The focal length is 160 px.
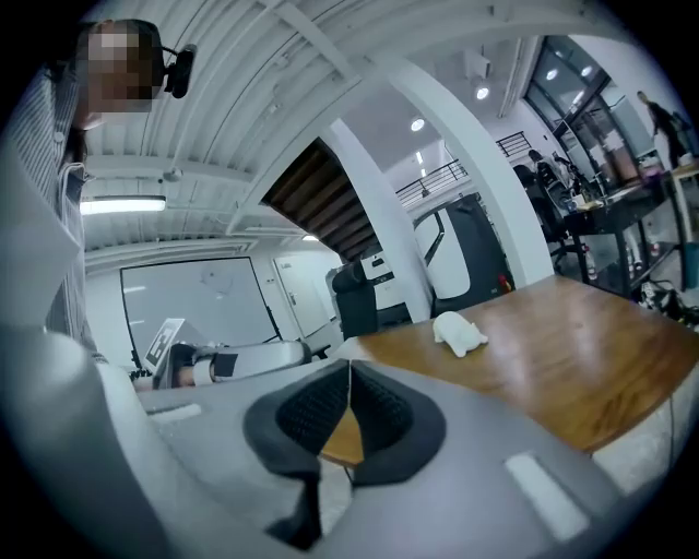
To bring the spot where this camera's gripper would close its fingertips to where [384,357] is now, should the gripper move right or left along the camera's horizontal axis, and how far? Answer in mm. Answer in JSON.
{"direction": "right", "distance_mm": 124}

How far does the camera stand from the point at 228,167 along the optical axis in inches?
60.49

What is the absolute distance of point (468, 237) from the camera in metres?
1.195

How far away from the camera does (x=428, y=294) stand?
196.3cm

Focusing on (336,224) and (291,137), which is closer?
(291,137)

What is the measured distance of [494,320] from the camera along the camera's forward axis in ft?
1.356

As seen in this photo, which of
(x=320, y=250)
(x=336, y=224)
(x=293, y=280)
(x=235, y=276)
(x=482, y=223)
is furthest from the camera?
(x=320, y=250)

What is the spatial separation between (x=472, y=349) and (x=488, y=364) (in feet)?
0.244

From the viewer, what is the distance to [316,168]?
2.049 m

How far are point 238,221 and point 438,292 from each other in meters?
2.928

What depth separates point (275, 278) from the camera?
351.1 centimetres

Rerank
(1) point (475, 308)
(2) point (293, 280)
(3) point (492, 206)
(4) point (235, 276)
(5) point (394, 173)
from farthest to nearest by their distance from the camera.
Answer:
1. (5) point (394, 173)
2. (2) point (293, 280)
3. (4) point (235, 276)
4. (3) point (492, 206)
5. (1) point (475, 308)

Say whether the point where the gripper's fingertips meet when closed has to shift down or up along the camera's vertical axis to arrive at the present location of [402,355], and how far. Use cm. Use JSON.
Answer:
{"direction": "down", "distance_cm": 19.5}

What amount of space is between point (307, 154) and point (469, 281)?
2351 mm

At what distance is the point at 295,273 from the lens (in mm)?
3982

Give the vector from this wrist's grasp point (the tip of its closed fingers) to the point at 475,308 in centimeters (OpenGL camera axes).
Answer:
(49.5, -6.3, -44.4)

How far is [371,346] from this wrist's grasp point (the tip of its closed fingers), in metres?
0.614

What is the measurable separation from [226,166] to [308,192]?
1215mm

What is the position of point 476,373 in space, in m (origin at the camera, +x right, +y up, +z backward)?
(0.266, -0.201, -0.269)

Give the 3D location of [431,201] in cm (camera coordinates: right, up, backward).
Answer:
(309.3, 295.8, -557.9)

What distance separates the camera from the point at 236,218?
217.0cm

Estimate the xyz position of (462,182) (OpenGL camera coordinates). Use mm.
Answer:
(4056, 3492, -4812)

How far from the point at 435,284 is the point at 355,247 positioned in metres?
2.126

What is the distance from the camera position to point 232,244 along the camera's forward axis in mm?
2641

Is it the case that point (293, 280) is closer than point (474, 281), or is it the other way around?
point (474, 281)

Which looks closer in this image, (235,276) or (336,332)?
(235,276)

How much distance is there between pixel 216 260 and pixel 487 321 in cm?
187.6
